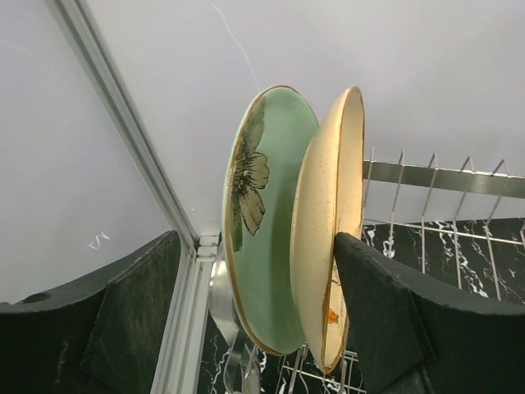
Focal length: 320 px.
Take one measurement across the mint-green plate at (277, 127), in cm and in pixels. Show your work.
Actual size ≈ 16.7 cm
Edge pixels: (259, 346), (275, 86)
Size in the image = sqrt((275 - 259)^2 + (346 - 86)^2) = 260 px
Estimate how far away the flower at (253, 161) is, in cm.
20.2
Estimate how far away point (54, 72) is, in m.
0.373
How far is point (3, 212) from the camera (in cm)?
30.2
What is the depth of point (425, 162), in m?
0.573
